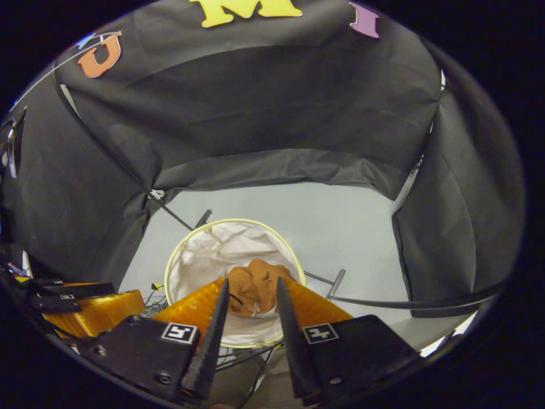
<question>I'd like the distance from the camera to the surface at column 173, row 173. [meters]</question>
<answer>1.026 meters</answer>
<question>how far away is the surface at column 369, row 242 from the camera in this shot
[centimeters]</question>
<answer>94.6 centimeters</answer>
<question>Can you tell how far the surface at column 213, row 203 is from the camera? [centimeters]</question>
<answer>116.0 centimeters</answer>
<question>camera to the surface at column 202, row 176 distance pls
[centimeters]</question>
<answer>110.2 centimeters</answer>
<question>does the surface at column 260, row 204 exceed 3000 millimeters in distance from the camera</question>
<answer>Nope</answer>
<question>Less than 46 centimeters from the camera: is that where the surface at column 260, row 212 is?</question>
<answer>Nope</answer>
